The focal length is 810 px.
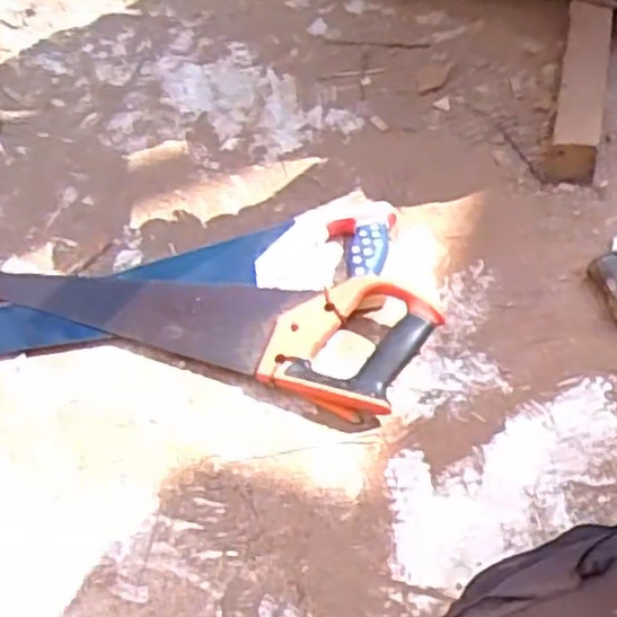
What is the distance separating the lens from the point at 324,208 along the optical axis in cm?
87.2

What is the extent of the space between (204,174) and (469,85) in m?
0.341

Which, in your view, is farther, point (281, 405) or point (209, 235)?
point (209, 235)

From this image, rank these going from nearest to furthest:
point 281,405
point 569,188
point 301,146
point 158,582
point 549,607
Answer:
point 549,607, point 158,582, point 281,405, point 569,188, point 301,146

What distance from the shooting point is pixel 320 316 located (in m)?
0.771

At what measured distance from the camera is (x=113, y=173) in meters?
0.970

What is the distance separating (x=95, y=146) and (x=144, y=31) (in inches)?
8.73

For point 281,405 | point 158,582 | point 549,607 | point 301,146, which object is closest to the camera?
point 549,607

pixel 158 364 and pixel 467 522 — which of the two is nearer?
pixel 467 522

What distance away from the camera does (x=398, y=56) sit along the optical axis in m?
1.039

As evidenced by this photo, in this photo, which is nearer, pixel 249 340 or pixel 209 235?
pixel 249 340

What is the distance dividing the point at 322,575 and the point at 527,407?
0.239 m

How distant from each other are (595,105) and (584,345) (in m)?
0.272

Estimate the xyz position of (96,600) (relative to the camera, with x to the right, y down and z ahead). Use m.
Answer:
(-0.174, 0.239, 0.666)

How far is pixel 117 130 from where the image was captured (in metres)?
1.018

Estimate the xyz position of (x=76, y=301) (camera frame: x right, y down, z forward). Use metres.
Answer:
(-0.236, -0.007, 0.830)

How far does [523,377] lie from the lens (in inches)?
29.70

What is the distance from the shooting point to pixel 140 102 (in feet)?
3.414

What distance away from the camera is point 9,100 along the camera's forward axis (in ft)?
3.474

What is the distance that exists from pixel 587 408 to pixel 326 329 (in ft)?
0.815

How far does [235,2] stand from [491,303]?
0.625m

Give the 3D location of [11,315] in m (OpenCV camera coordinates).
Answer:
(-0.302, 0.007, 0.833)

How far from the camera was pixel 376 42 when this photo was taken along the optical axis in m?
1.060
